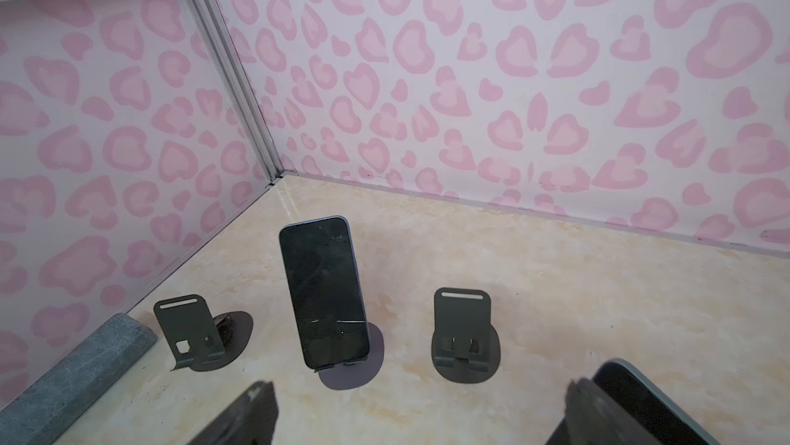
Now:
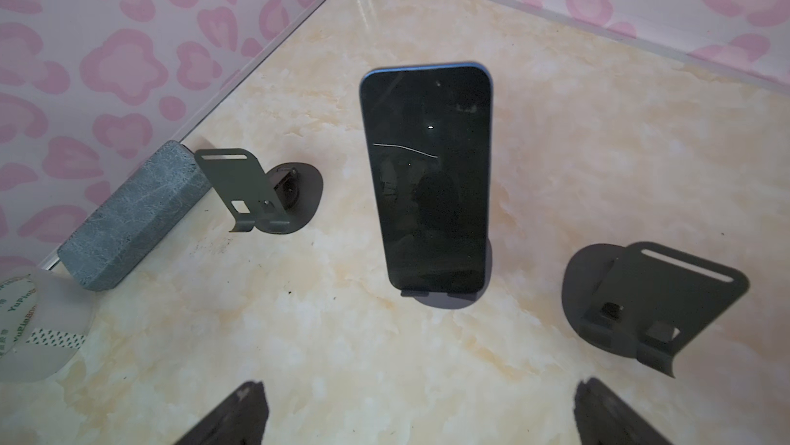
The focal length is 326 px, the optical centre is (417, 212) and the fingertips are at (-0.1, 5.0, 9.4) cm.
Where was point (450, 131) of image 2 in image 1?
[330, 250]
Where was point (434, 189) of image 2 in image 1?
[326, 285]
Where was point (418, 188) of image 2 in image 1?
[317, 286]
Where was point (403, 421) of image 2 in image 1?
out of view
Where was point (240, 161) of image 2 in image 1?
[192, 305]
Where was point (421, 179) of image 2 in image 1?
[317, 281]
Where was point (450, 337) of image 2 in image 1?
[357, 408]
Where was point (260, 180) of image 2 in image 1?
[206, 317]
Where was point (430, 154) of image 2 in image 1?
[320, 264]
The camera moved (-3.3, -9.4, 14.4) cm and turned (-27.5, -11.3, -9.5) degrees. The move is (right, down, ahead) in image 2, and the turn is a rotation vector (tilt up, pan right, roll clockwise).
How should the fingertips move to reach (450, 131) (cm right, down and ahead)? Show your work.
In image 1: (330, 250)
Lens distortion: small, but non-square pixels can throw off triangulation
Estimated depth ≈ 17.8 cm
Right of the camera ≈ 1.8 cm
Down from the camera ≈ -4.2 cm
From the fingertips = (right, down, depth) - fingertips = (1.8, -4.2, 17.8) - (-0.1, 5.0, 9.4) = (1.9, -9.2, 8.4) cm
Between the fingers? no
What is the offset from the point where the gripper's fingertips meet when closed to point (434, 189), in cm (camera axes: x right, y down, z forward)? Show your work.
In image 1: (326, 285)
Lens distortion: small, but non-square pixels can throw off triangulation
Estimated depth ≈ 19.6 cm
Right of the camera = (x - centre x) · depth / focal length = (434 - 417) · 19.6 / 326 = 1.0 cm
Down from the camera = (y - centre y) · depth / focal length = (189 - 212) · 19.6 / 326 = -1.4 cm
From the fingertips = (right, down, depth) - fingertips = (1.0, -1.4, 19.6) - (-0.1, 5.0, 9.4) = (1.1, -6.4, 10.2) cm
Between the fingers? no
